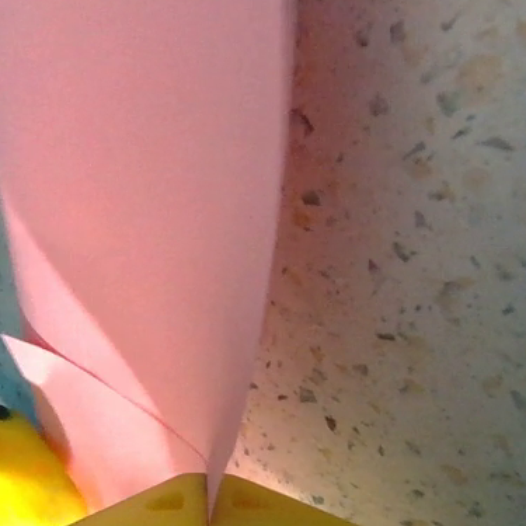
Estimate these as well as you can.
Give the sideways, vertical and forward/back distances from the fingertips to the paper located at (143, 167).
left 1.2 centimeters, then up 5.0 centimeters, then forward 2.8 centimeters

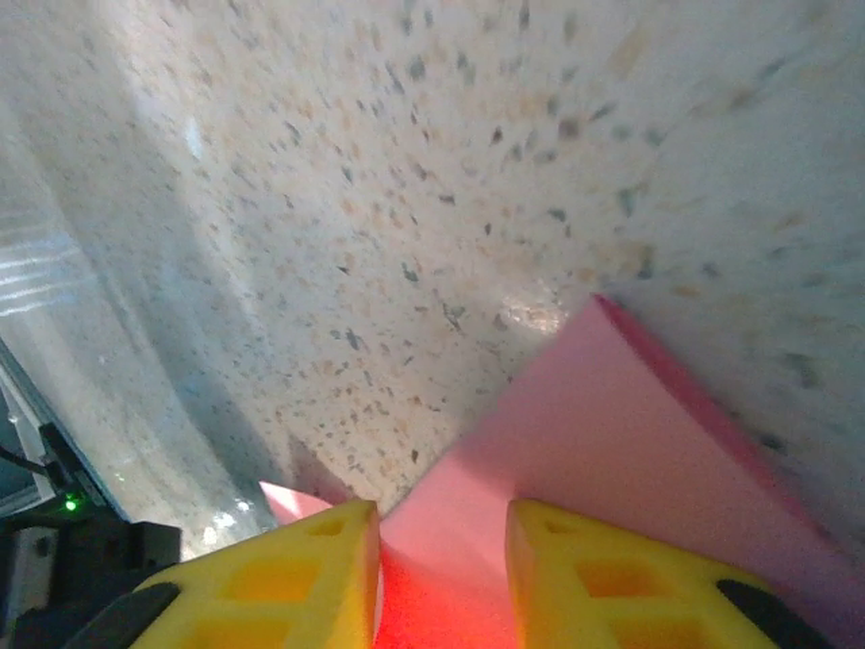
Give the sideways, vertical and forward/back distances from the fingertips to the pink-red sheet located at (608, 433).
right 2.5 centimeters, then up 2.4 centimeters, then back 0.4 centimeters

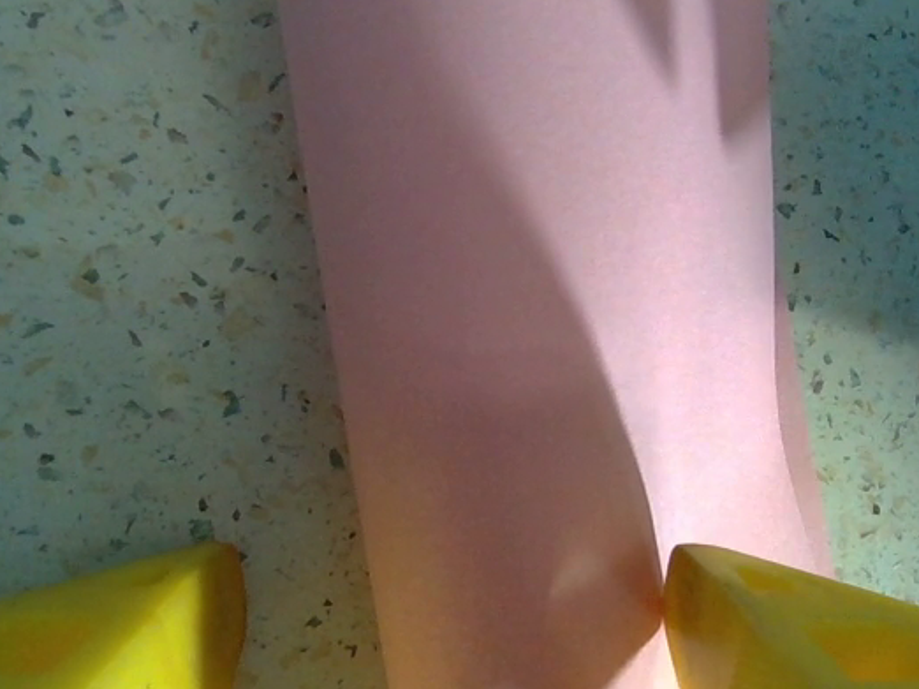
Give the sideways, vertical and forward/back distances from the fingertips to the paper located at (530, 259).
right 1.1 centimeters, then up 3.5 centimeters, then forward 2.9 centimeters

